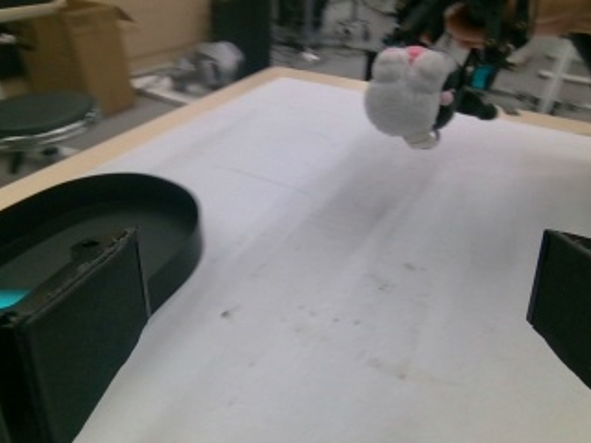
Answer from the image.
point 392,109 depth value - 0.251 m
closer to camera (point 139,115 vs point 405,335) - point 405,335
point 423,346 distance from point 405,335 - 0.013 m
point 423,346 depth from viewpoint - 0.256 m
